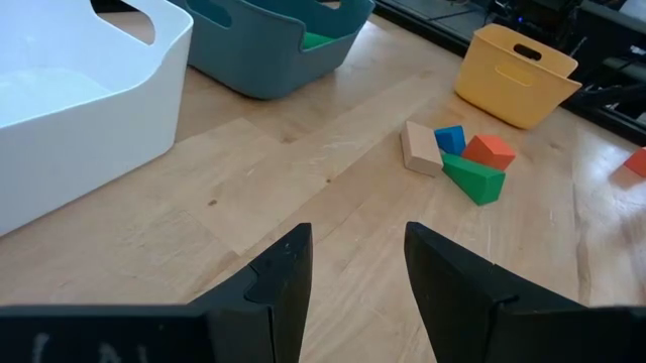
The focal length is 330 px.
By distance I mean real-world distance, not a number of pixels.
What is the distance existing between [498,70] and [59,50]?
43.8 cm

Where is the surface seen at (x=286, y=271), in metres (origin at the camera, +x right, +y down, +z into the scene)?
(-0.009, 0.019, 0.071)

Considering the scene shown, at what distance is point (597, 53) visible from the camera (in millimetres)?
782

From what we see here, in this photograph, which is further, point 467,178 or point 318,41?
point 318,41

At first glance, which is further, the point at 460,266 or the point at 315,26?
the point at 315,26

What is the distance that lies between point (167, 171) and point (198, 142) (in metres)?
0.036

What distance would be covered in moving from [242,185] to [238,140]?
0.046 meters

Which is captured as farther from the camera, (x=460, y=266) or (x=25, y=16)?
(x=25, y=16)

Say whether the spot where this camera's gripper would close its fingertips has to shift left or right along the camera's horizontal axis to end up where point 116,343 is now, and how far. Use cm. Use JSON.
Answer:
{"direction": "left", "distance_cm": 3.3}

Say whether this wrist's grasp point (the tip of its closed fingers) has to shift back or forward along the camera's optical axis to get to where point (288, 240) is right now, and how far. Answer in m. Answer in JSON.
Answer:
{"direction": "back", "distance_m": 0.020}

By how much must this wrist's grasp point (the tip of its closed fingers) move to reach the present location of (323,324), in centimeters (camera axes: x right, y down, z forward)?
(-1.1, 4.8, 4.6)

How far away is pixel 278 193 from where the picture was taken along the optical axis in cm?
21.1

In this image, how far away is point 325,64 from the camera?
0.331 metres

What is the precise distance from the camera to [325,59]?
0.322 m

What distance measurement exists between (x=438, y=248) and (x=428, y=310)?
0.67 inches

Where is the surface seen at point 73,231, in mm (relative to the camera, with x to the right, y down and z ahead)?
(-118, 22, 152)

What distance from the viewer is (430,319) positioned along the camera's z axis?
8.5 centimetres

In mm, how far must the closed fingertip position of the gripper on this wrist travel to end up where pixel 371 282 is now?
82

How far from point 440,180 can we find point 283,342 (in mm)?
241

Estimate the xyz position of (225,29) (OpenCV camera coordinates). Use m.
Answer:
(-0.076, -0.117, 0.246)

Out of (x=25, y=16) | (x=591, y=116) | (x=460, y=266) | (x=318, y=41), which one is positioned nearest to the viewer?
(x=460, y=266)

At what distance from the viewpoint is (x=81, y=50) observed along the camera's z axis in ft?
0.739

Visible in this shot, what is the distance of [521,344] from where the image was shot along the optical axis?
2.02 inches

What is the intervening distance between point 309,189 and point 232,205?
0.054 metres

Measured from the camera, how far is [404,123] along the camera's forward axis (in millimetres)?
341

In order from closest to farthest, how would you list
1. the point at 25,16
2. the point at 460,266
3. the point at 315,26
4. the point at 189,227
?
the point at 460,266 → the point at 189,227 → the point at 25,16 → the point at 315,26

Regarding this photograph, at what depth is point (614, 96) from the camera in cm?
55.0
